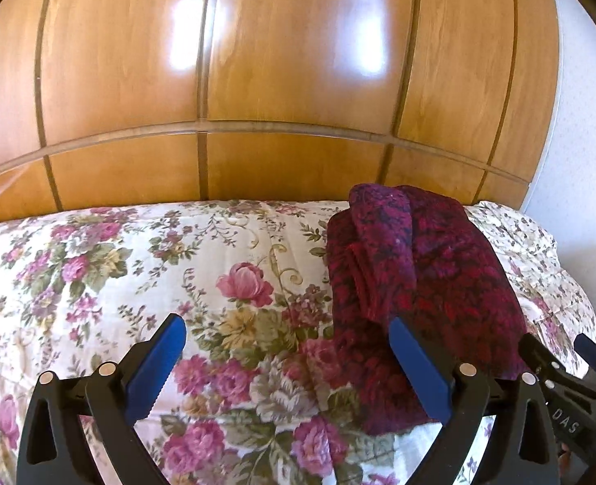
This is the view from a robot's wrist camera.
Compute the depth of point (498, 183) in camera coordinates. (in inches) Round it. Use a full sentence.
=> Measured from the camera, point (498, 183) is 25 inches away.
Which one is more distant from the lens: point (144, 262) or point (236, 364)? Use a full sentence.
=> Between point (144, 262) and point (236, 364), the more distant from the lens is point (144, 262).
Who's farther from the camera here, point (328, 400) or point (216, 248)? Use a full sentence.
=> As for point (328, 400) and point (216, 248), the farther away is point (216, 248).
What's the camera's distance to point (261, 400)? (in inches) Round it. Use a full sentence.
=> Point (261, 400) sits 7 inches from the camera.
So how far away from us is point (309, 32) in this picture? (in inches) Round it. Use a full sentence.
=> The distance from the camera to point (309, 32) comes out to 13 inches.
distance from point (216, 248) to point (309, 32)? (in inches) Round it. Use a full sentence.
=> Measured point to point, point (216, 248) and point (309, 32) are 16 inches apart.
